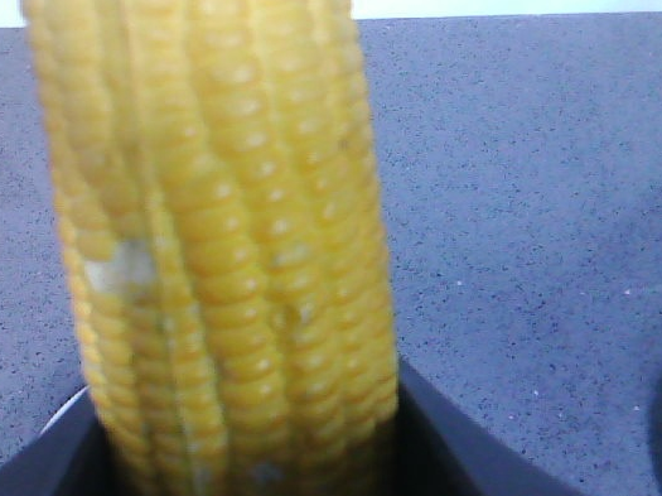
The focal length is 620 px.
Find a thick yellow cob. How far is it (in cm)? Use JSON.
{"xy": [228, 222], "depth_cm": 8.3}
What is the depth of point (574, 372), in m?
0.401
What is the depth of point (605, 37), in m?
0.540
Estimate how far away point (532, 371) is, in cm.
40.1
